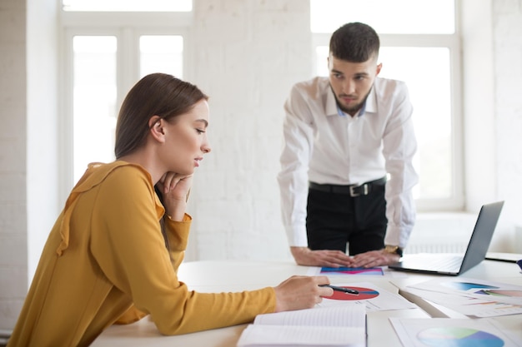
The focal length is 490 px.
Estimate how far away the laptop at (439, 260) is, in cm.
160.6
